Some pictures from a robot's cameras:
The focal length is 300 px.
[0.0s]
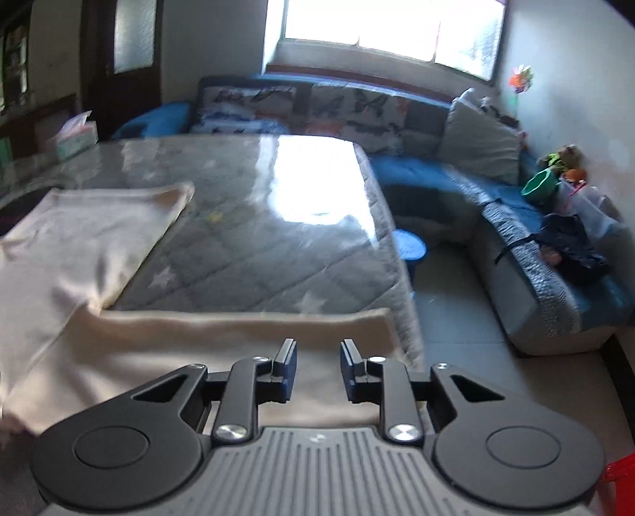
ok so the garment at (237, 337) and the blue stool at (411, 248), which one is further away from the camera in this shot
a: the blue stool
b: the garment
a
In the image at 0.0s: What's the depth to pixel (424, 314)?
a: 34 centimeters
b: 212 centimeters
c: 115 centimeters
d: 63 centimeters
c
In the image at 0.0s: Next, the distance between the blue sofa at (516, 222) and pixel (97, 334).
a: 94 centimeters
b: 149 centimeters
b
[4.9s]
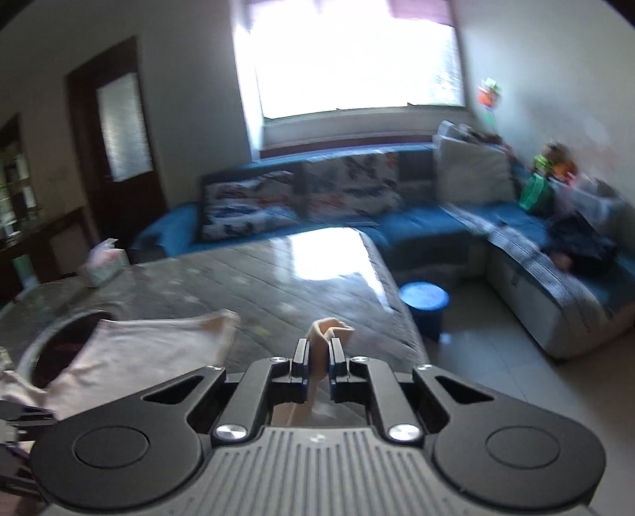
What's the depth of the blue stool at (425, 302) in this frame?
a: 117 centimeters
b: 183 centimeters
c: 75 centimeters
a
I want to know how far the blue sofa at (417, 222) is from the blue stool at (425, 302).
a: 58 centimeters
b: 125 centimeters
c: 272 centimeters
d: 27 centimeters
a
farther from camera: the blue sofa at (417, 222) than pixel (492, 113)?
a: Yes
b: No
b
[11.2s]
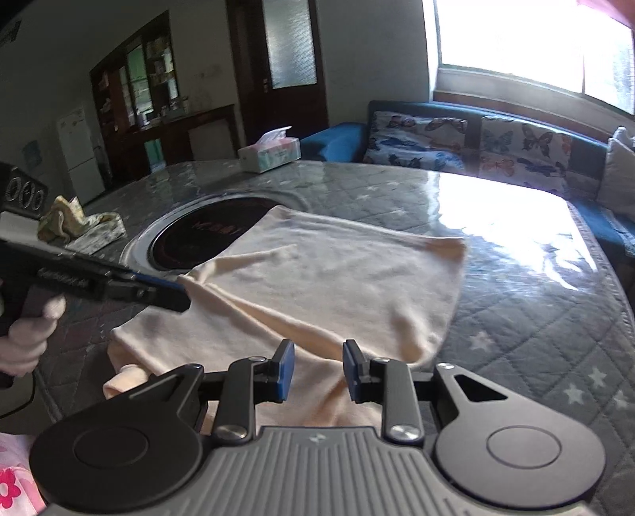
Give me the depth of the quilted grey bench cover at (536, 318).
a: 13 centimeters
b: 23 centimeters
b
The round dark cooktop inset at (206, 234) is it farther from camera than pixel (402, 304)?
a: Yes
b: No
a
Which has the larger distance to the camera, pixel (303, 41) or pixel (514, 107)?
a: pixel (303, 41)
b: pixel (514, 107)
a
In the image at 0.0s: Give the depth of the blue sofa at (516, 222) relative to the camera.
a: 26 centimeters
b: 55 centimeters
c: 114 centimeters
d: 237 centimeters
c
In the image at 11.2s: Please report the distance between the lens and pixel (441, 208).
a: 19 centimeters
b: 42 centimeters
b
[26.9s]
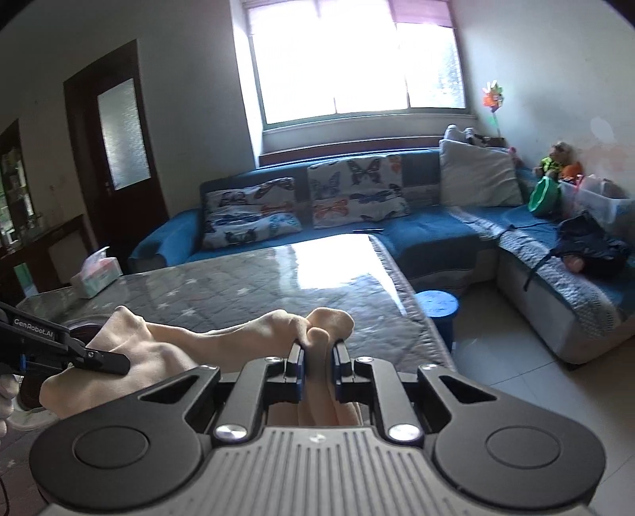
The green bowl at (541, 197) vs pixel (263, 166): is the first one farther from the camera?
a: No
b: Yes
a
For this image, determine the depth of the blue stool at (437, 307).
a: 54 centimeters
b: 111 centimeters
b
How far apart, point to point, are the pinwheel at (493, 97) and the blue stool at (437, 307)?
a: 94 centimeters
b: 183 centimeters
b
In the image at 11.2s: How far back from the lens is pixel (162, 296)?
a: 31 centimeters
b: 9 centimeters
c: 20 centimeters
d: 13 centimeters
c
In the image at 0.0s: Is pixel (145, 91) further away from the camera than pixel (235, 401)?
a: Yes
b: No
a
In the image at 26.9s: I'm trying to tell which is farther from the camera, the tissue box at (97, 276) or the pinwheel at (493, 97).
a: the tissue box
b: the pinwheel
b
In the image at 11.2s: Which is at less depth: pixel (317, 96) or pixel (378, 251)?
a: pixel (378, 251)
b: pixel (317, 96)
a
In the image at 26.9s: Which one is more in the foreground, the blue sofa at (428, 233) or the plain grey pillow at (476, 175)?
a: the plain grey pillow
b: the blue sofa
b
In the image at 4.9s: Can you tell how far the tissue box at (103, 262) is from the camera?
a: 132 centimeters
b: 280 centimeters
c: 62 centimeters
c
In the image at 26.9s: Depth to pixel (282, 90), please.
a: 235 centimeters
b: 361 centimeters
a
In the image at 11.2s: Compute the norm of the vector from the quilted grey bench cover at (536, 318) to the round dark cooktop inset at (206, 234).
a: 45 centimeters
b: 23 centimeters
a
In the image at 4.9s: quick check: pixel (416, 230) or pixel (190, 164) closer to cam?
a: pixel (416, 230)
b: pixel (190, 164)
a
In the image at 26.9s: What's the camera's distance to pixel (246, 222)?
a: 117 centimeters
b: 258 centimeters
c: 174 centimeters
c
